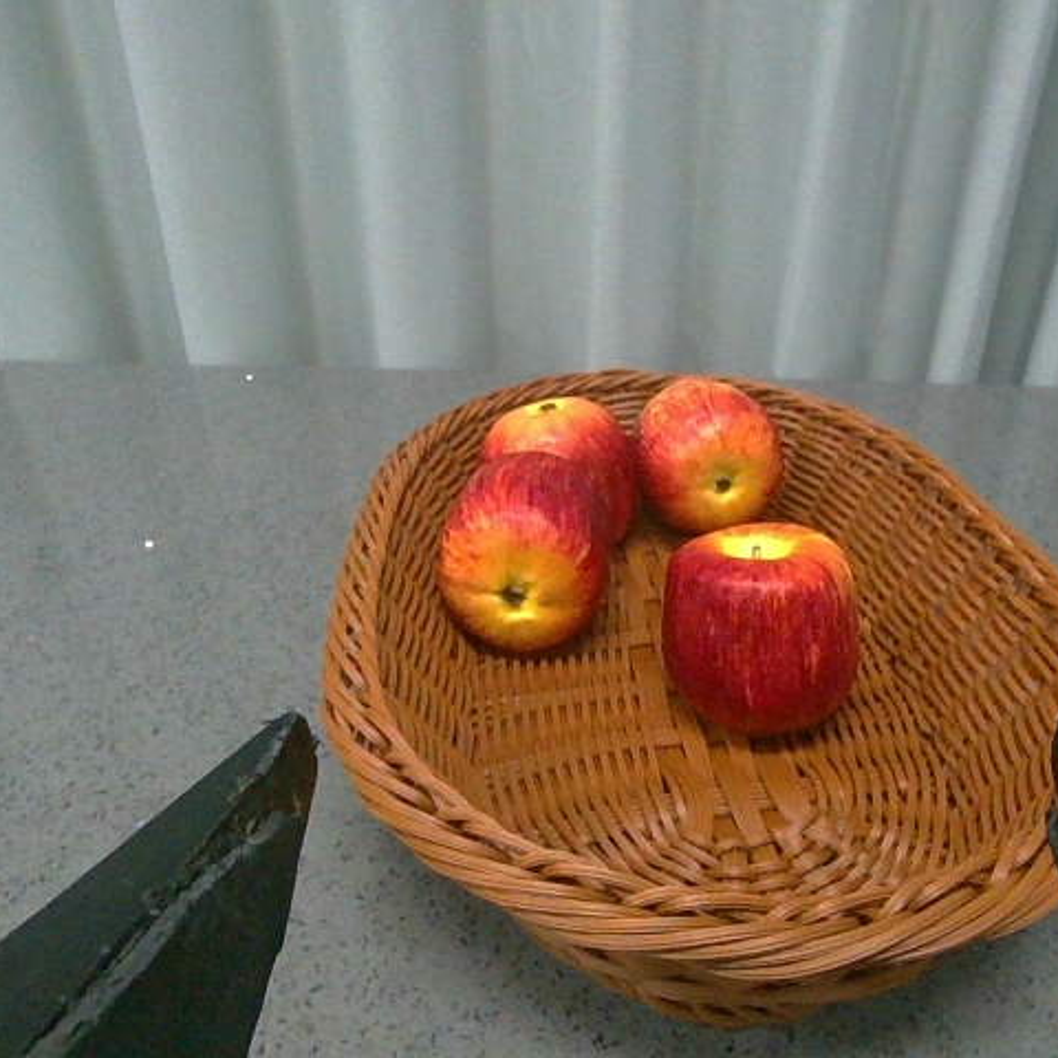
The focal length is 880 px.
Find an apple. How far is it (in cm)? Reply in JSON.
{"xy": [759, 629], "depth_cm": 26.8}
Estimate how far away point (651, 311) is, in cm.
66.0
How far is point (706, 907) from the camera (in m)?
0.18
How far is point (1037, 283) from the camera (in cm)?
65.6
